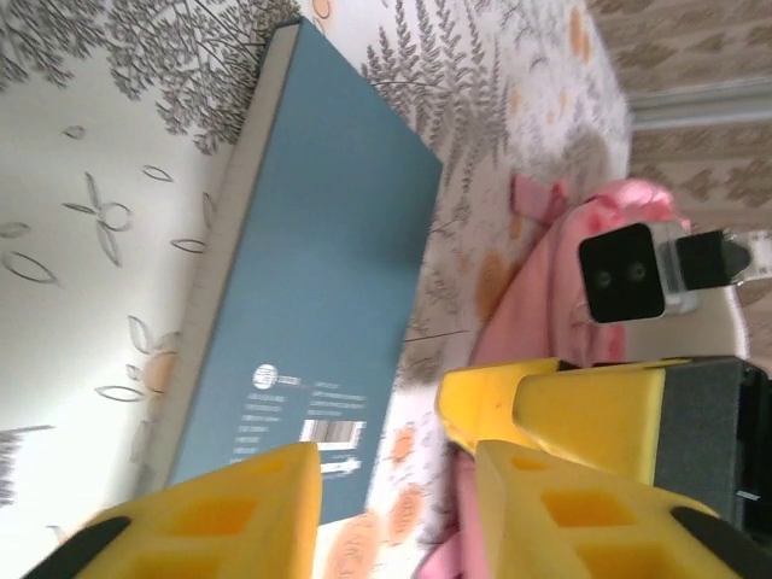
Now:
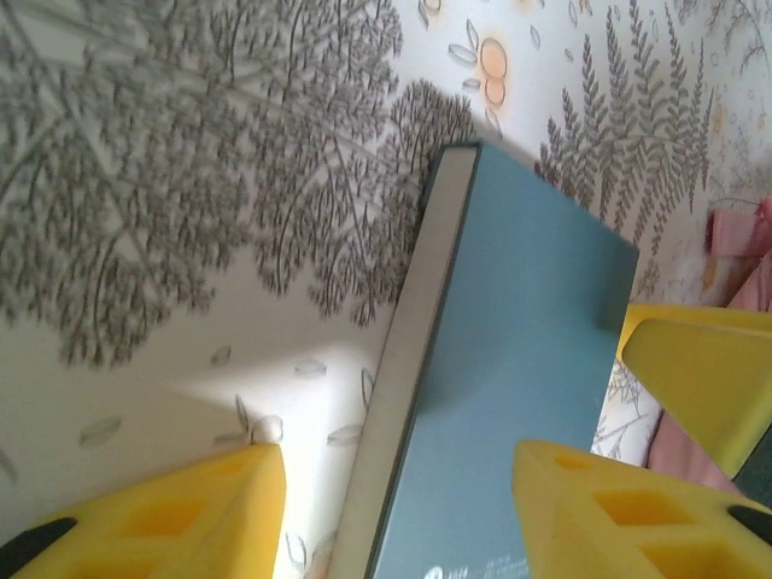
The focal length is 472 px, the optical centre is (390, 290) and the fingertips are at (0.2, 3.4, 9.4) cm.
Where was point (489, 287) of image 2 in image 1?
[310, 138]
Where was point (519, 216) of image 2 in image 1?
[335, 91]
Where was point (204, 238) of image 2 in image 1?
[61, 26]
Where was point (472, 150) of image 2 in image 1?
[295, 26]
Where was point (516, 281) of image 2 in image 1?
[334, 143]
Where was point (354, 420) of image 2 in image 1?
[196, 234]
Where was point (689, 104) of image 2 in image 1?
[488, 80]
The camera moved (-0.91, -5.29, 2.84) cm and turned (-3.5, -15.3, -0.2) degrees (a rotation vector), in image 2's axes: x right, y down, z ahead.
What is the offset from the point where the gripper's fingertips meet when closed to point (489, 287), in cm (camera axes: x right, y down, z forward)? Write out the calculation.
Same point in image 1: (310, 138)
Lens distortion: small
Corrected for the turn = (310, 138) rotated by (3.5, 15.3, 0.2) degrees = (437, 107)
Parallax in y = 107 - 287 = -180 px
Pixels from centre = 107 - 290 = -183 px
Depth = (focal length · move down - pixels from centre · move ahead) / parallax = (472 · (-5.29) - (-183) · 2.84) / (-180) = (-2496.88 - (-519.72)) / (-180) = -1977.16 / (-180) = 11.0 cm
Right of the camera = (x - centre x) · depth / focal length = (489 - 390) · 11.0 / 472 = 2.3 cm
Down from the camera = (y - centre y) · depth / focal length = (287 - 290) · 11.0 / 472 = -0.1 cm
From the fingertips = (right, down, depth) - fingertips = (2.3, -0.1, 11.0) - (0.2, 3.4, 9.4) = (2.1, -3.5, 1.6) cm
Between the fingers? no
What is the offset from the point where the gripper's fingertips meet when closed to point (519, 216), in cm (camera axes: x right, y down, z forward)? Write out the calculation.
Same point in image 1: (335, 91)
Lens distortion: small
Corrected for the turn = (335, 91) rotated by (3.5, 15.3, 0.2) degrees = (463, 55)
Parallax in y = 55 - 216 = -161 px
Pixels from centre = 55 - 290 = -235 px
Depth = (focal length · move down - pixels from centre · move ahead) / parallax = (472 · (-5.29) - (-235) · 2.84) / (-161) = (-2496.88 - (-667.4)) / (-161) = -1829.48 / (-161) = 11.4 cm
Right of the camera = (x - centre x) · depth / focal length = (519 - 390) · 11.4 / 472 = 3.1 cm
Down from the camera = (y - centre y) · depth / focal length = (216 - 290) · 11.4 / 472 = -1.8 cm
From the fingertips = (right, down, depth) - fingertips = (3.1, -1.8, 11.4) - (0.2, 3.4, 9.4) = (2.9, -5.2, 2.0) cm
Between the fingers? no
